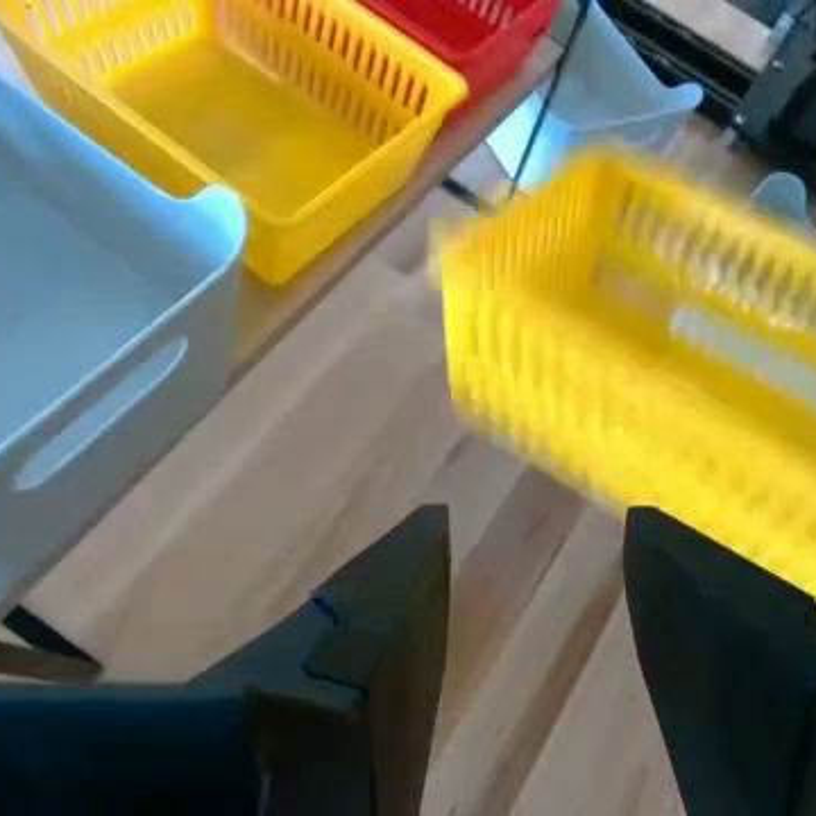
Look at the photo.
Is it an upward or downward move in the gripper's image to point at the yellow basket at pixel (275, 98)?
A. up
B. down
A. up

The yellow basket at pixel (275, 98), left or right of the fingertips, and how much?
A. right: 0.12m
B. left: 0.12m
B. left: 0.12m

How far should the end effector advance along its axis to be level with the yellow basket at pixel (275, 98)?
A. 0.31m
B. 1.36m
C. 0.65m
A. 0.31m

